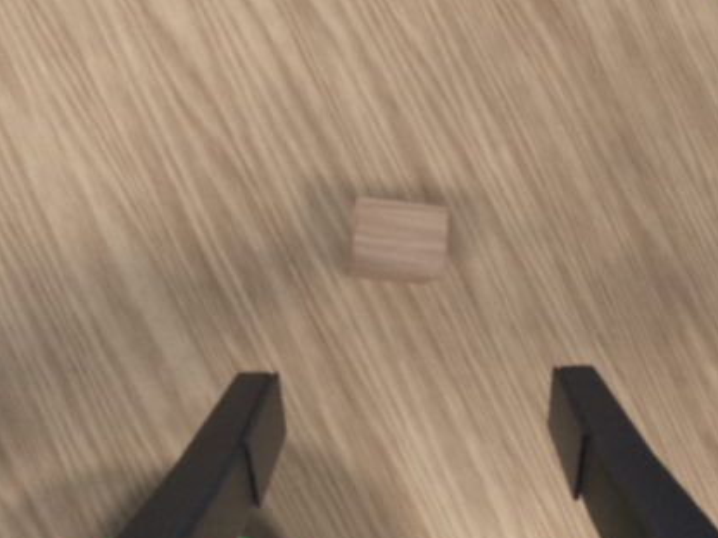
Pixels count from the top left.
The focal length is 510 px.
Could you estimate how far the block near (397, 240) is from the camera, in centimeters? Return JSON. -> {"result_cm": 21.4}
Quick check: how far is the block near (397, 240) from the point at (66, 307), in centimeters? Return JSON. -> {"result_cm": 15.3}
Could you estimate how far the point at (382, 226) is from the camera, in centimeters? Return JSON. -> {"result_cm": 21.4}
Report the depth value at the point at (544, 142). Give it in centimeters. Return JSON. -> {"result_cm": 27.5}
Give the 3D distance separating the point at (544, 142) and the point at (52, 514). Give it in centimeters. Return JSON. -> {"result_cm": 29.6}
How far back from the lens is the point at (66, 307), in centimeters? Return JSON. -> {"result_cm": 24.9}
